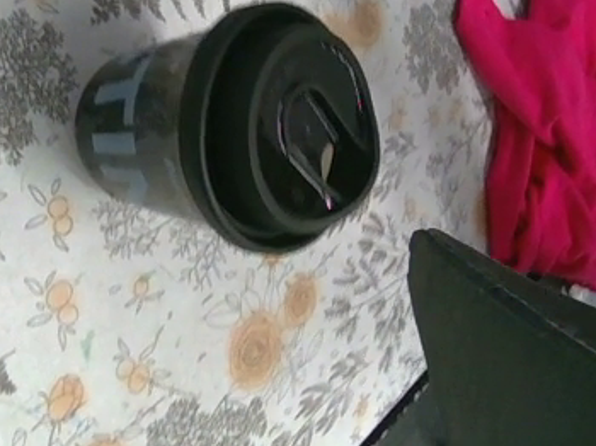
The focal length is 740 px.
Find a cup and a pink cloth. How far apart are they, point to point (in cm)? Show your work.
Cup: at (227, 131), depth: about 23.1 cm
Pink cloth: at (573, 217), depth: about 57.3 cm
Difference in the image plane: about 28.8 cm
Depth difference = 57.3 - 23.1 = 34.2 cm
Total distance = sqrt(difference in the image plane^2 + depth difference^2) = sqrt(28.8^2 + 34.2^2) = 44.7 cm
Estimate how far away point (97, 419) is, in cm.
32.1
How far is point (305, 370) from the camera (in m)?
0.42
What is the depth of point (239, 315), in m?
0.38
